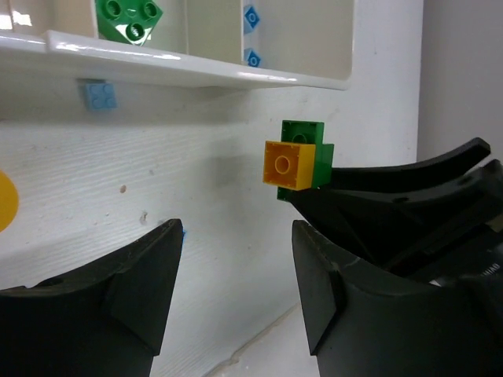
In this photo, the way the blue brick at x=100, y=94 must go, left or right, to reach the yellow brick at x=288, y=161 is right.
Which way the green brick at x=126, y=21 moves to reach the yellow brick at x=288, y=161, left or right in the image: right.
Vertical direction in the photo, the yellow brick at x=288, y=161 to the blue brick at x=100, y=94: up.
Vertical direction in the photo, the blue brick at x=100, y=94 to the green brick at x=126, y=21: up.
